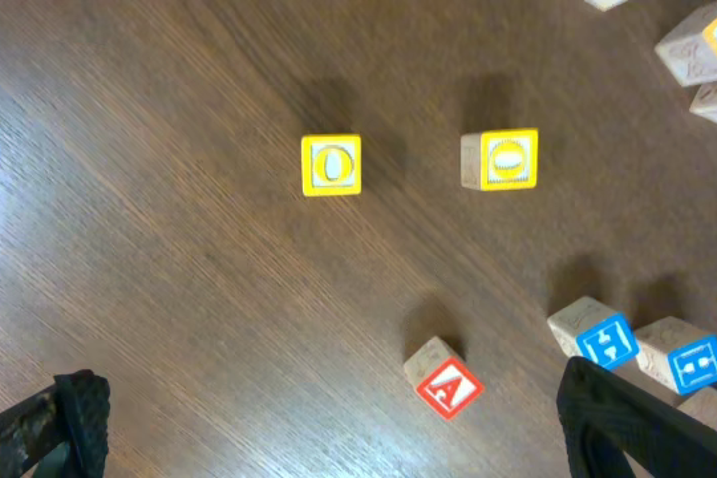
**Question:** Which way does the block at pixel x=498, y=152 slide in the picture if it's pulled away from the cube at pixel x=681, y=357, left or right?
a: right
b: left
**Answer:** b

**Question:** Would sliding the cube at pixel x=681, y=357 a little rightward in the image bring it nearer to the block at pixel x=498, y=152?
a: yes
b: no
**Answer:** b

